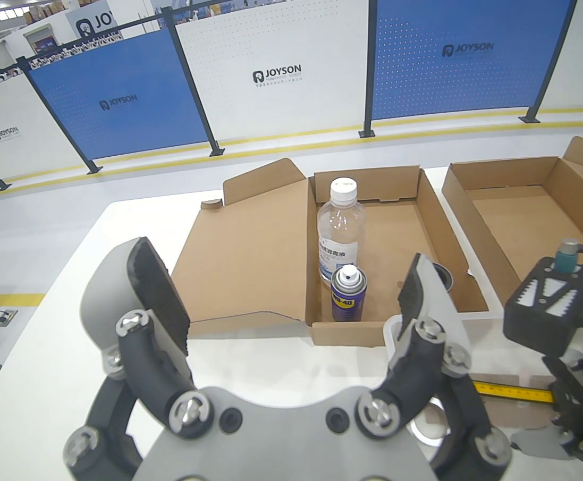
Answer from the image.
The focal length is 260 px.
I'd like to know which is nearer the camera: pixel 24,343 or pixel 144,114.
1. pixel 144,114
2. pixel 24,343
2
I'd like to know which is nearer the camera: pixel 483,286 or pixel 296,108.
1. pixel 483,286
2. pixel 296,108
1
I'd like to know which is nearer the camera: pixel 480,270 or pixel 165,163.
1. pixel 480,270
2. pixel 165,163
1
